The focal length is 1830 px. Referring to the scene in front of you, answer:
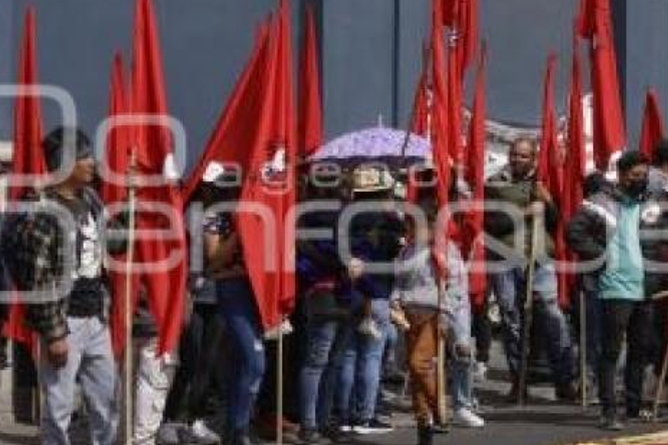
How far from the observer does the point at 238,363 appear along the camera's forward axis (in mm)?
10243

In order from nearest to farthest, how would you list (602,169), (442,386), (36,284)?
(36,284)
(442,386)
(602,169)

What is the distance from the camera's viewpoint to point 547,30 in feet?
59.1

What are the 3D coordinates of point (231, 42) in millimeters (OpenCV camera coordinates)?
(-823, -1440, 14643)

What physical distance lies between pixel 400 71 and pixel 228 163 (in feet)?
18.0

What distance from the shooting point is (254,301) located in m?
10.3

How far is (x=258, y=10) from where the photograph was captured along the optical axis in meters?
14.9

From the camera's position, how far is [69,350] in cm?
866

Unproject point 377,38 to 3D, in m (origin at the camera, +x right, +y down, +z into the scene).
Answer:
(0.37, -1.56, 15.53)

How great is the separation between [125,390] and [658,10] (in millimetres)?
11125

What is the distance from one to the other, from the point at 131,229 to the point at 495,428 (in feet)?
11.5

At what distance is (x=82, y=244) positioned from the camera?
8.71 metres

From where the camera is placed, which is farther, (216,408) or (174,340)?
(216,408)

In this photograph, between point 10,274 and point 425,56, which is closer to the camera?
point 10,274

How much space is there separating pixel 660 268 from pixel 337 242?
8.54 ft

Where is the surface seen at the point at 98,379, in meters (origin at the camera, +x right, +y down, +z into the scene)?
(-1.15, 0.77, 8.92)

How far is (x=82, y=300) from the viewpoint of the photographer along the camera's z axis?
346 inches

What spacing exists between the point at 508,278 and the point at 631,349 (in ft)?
4.99

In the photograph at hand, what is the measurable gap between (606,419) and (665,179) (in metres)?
2.11

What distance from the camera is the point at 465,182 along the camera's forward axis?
12.7 m

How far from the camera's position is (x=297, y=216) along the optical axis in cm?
1092

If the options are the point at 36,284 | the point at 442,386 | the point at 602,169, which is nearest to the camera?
the point at 36,284

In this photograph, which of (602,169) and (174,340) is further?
(602,169)
